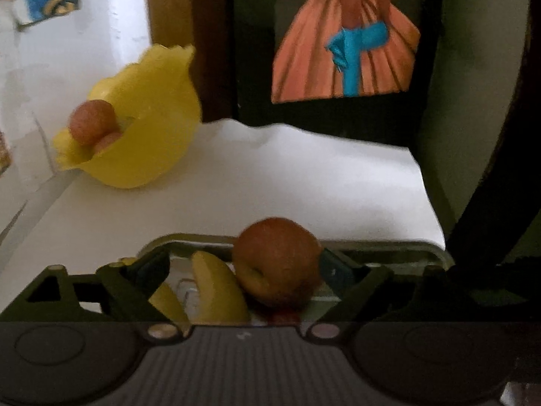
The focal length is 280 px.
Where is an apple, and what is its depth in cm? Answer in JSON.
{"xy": [276, 253], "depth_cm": 18.4}
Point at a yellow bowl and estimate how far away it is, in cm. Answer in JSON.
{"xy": [134, 162], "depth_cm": 27.5}
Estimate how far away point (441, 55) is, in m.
1.046
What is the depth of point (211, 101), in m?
0.553
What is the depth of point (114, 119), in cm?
34.3
